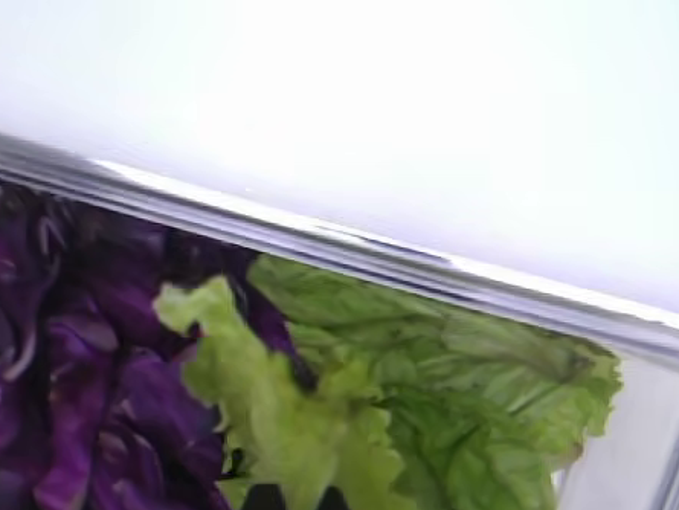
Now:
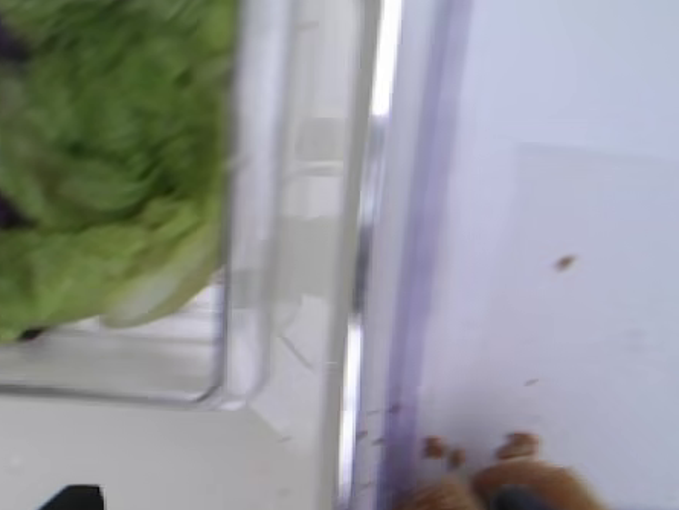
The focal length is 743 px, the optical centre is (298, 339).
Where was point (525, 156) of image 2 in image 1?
out of view
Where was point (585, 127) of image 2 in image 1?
out of view
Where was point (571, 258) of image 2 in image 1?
out of view
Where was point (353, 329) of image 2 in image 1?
out of view
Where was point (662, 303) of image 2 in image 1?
out of view
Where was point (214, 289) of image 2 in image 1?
out of view
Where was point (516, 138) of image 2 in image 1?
out of view
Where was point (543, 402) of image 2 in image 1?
out of view
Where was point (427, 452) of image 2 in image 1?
out of view
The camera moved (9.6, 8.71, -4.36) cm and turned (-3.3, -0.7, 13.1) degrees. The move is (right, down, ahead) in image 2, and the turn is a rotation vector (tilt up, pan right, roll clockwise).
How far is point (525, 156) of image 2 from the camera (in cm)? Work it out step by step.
Same point in image 1: out of view, so can't triangulate
Estimated depth ≈ 24.1 cm
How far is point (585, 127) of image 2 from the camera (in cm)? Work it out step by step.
Same point in image 1: out of view, so can't triangulate
Estimated depth ≈ 23.7 cm
